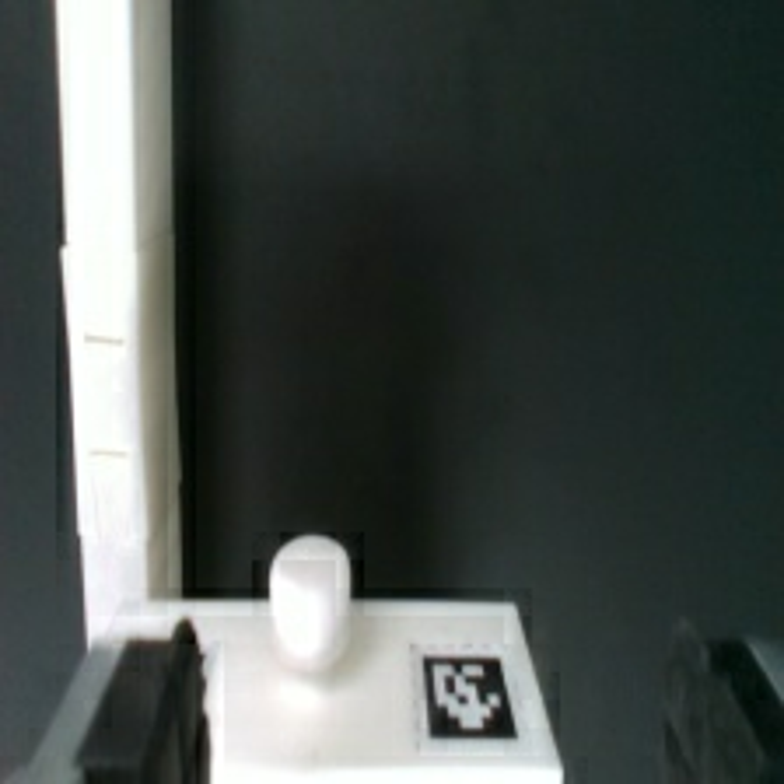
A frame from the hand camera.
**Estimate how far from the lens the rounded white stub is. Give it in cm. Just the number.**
12.6

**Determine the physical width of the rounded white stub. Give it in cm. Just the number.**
1.7

